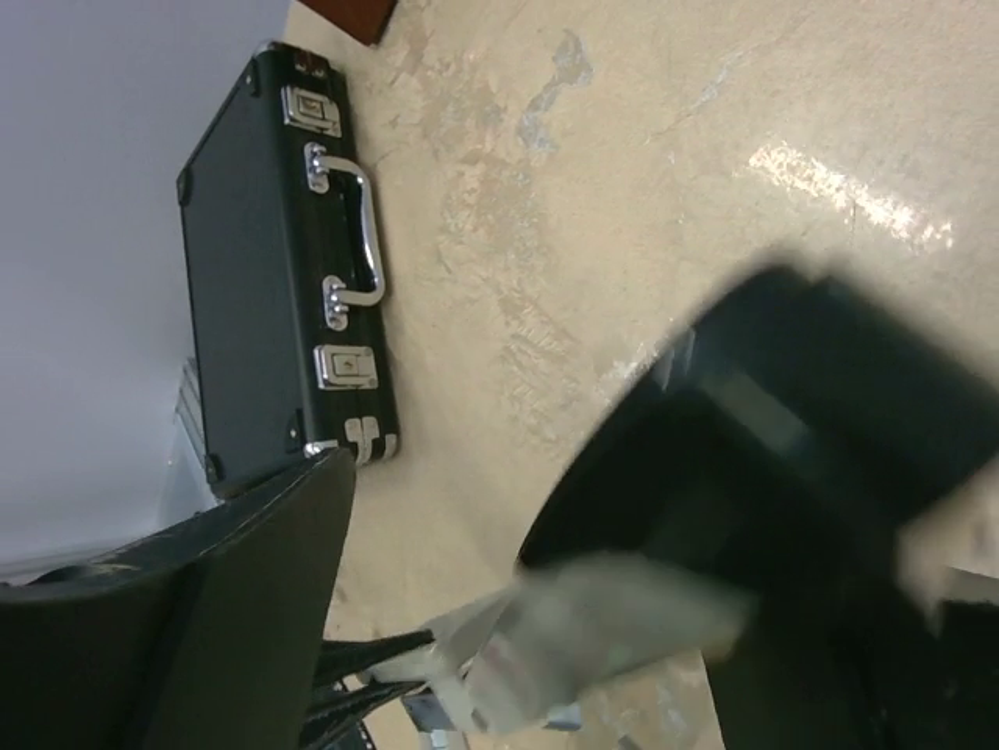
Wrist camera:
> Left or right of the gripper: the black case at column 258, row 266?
left
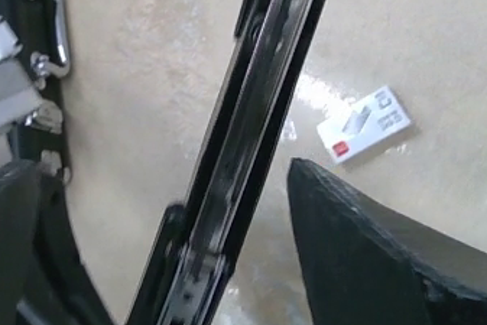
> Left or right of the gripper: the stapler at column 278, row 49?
right
